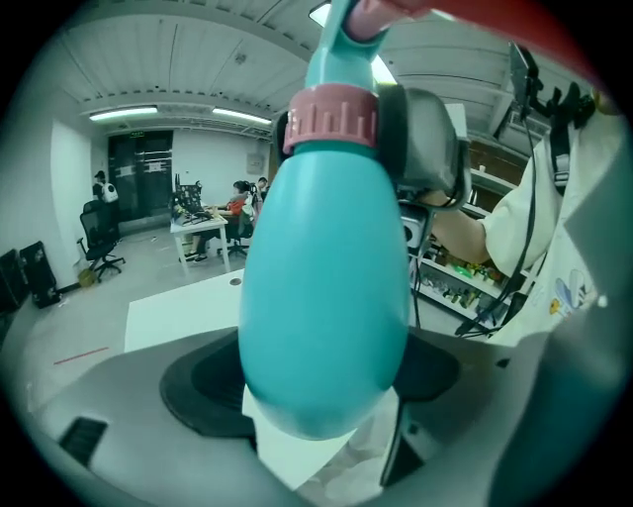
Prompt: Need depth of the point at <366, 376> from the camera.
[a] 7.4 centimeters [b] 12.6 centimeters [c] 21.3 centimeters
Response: [a]

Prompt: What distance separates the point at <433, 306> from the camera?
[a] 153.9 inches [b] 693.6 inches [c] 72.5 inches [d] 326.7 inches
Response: [c]

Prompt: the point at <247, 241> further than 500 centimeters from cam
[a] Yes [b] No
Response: [b]

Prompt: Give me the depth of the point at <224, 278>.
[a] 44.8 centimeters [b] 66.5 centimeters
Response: [b]

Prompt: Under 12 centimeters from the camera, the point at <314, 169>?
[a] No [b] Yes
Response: [b]

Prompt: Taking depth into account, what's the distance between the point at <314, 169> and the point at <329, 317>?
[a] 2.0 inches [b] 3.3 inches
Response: [b]

